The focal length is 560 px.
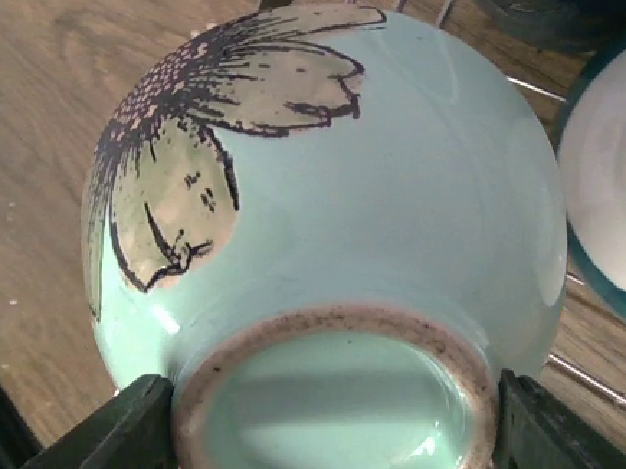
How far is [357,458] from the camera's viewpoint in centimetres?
9.8

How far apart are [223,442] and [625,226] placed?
11.8 centimetres

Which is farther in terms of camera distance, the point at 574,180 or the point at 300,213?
the point at 574,180

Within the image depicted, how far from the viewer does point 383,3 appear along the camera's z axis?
10.80 inches

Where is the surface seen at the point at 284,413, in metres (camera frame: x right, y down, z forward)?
(-0.005, 0.029, 0.094)

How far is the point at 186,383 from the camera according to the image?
0.085m

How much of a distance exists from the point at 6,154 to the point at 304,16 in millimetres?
430

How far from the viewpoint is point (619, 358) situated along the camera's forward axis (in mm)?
225

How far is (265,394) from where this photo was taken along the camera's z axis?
9.2 cm

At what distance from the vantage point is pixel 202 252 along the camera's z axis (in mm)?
91

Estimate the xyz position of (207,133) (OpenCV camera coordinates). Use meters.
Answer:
(-0.018, -0.018, 0.096)

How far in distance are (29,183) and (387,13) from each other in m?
0.409

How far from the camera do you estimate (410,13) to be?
0.876 feet

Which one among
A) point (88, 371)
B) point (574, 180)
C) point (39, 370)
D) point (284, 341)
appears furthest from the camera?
point (39, 370)

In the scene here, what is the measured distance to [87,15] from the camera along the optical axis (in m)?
0.399

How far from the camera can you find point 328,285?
8.3 cm

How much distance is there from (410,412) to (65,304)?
385 mm

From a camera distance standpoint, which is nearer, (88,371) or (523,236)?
(523,236)

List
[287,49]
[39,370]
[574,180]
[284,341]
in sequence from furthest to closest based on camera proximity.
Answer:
[39,370], [574,180], [287,49], [284,341]

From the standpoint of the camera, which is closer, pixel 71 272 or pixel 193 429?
pixel 193 429

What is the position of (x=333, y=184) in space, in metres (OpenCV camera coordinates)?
(0.003, -0.008, 0.089)

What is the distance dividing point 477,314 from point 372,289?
0.067 ft
